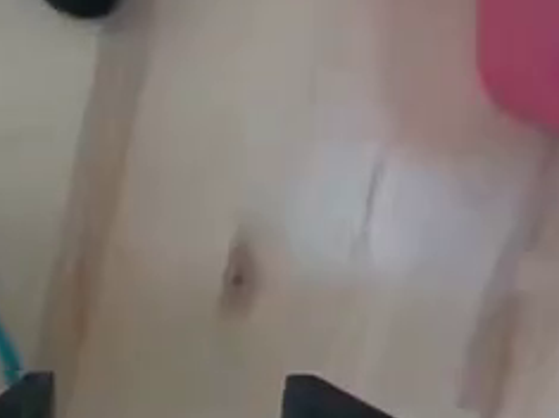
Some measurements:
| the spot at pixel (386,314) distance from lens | 20.8 cm |
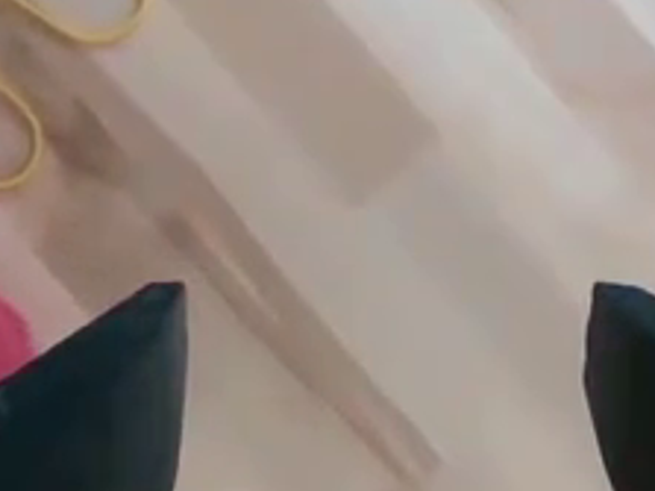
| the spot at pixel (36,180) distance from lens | 31.1 cm |
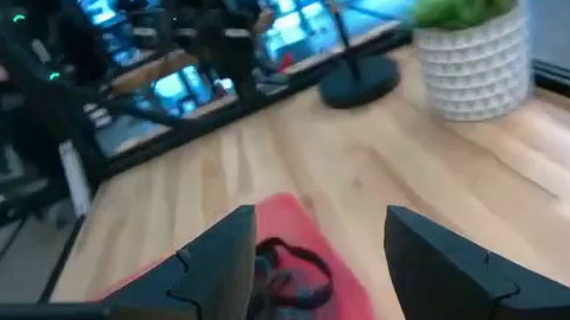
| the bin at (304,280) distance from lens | 38.5 cm |
